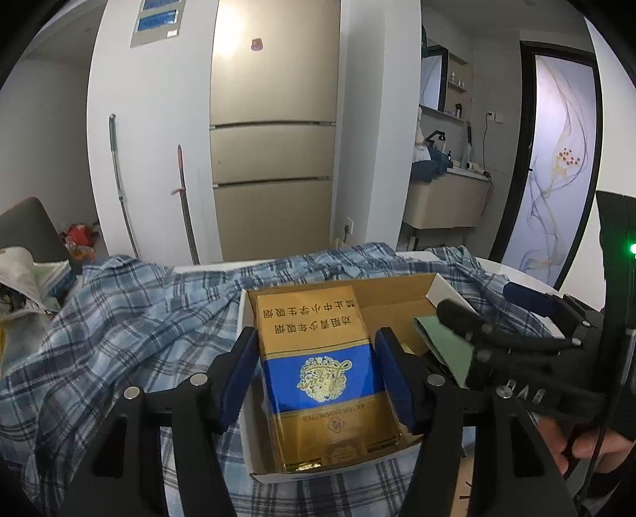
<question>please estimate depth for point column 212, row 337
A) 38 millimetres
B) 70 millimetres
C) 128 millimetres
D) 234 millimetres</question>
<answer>D)</answer>
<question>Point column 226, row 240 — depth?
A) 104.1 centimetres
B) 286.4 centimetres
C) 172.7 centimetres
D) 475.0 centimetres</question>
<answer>A)</answer>
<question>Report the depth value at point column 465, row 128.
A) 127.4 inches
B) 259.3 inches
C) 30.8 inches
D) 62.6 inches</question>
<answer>D)</answer>
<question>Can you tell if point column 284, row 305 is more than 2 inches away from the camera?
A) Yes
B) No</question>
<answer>A)</answer>
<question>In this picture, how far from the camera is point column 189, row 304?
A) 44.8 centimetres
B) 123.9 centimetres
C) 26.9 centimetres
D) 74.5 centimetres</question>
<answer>C)</answer>
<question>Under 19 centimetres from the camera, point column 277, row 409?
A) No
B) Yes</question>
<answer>B)</answer>
